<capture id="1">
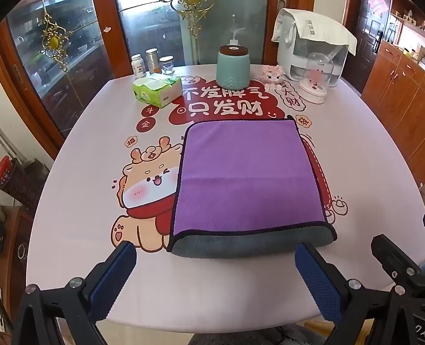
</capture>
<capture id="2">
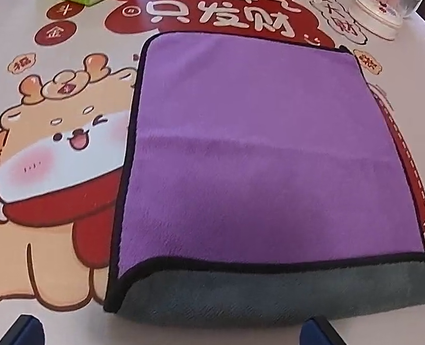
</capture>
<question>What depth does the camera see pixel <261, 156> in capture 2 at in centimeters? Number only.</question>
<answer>28.0</answer>
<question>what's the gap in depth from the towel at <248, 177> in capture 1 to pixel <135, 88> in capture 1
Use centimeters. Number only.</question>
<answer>15.8</answer>
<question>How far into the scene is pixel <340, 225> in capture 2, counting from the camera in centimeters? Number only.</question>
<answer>25.6</answer>
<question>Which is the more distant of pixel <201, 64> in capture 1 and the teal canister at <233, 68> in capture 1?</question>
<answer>pixel <201, 64> in capture 1</answer>
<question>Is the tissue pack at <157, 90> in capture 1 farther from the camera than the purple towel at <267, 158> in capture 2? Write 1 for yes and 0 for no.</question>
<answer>1</answer>
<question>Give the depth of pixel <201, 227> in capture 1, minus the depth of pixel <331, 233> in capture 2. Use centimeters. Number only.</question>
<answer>6.2</answer>
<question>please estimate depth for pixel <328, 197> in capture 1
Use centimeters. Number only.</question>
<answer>34.2</answer>
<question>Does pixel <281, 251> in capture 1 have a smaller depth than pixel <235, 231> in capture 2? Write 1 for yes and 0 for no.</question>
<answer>0</answer>
